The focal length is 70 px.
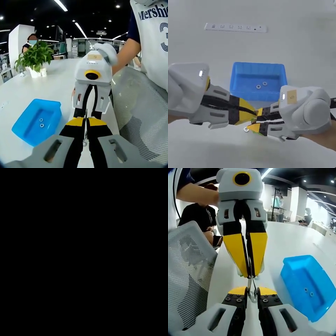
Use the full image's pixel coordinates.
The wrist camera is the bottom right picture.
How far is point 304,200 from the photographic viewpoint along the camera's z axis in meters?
2.589

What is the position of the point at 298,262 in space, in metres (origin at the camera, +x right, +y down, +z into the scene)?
(0.135, 0.029, 0.184)

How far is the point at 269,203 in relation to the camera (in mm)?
2843

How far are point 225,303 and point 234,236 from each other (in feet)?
0.238

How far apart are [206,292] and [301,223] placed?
91.12 inches

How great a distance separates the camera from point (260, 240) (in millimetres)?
81

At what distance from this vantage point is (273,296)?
0.076 m

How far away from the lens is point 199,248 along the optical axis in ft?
0.661

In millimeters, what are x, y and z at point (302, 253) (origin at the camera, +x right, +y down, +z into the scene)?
(230, 3, 284)

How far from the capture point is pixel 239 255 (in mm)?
73

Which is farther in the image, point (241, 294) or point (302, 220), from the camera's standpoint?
point (302, 220)

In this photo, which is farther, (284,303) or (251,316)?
(284,303)

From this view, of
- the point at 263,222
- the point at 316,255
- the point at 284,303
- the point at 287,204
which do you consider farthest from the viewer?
the point at 287,204

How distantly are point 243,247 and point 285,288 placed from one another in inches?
6.13

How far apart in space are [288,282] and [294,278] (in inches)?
1.04

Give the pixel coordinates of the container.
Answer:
(294, 273)

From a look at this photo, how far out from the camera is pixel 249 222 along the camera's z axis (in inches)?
3.60

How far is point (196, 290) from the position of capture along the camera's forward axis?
133 mm
